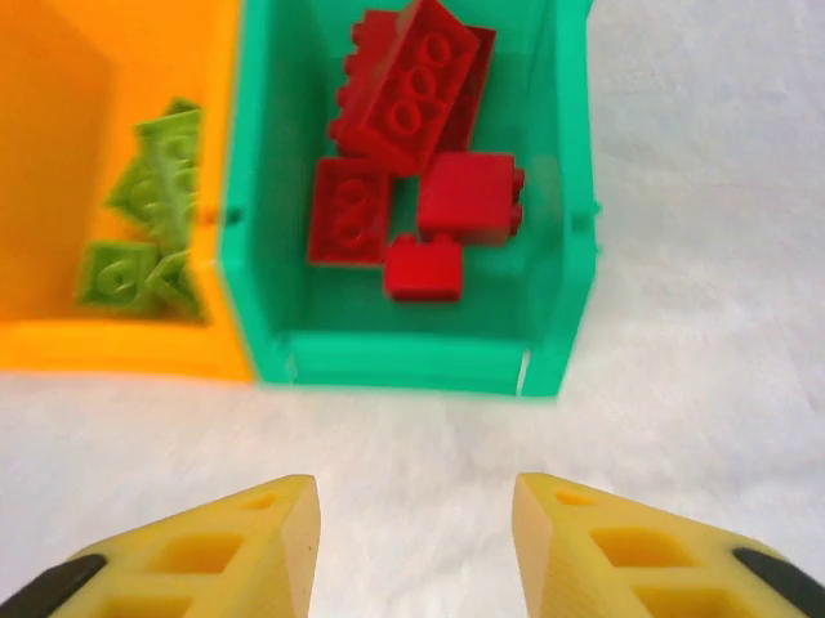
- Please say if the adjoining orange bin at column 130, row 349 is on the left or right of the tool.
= left
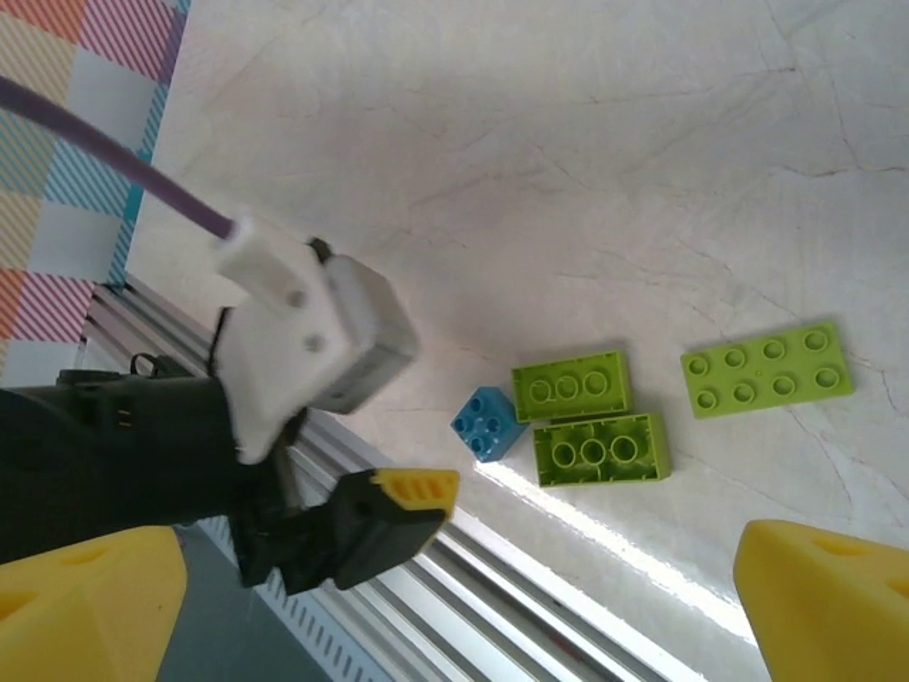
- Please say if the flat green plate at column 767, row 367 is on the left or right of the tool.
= right
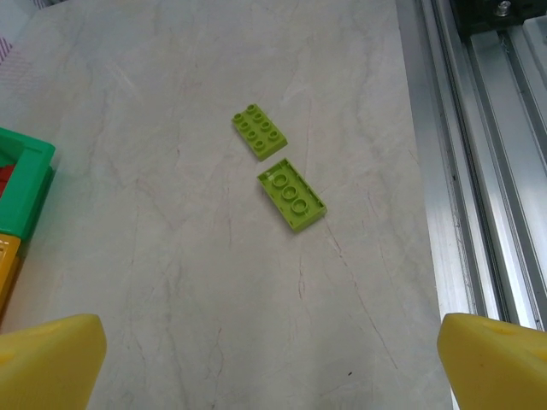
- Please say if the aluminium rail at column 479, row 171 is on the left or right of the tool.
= right
